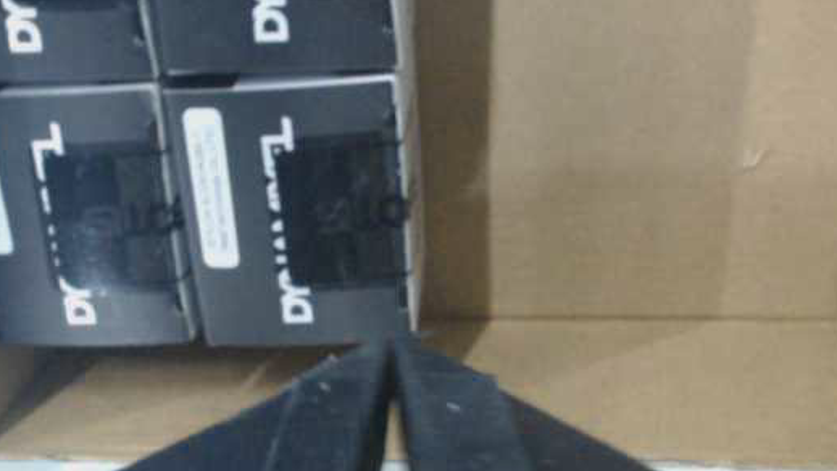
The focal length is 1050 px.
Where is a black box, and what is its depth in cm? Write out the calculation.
Location: (63, 176)
Opposite edges: (50, 89), (94, 345)
Apparent span = √((94 - 50)² + (345 - 89)²) = 260 px
True span ≈ 5.8 cm
Distance = focal length × true span / apparent span = 1050 × 5.8 / 260 = 23.4 cm
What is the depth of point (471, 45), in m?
0.254
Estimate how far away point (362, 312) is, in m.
0.230
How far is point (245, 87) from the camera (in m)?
0.210
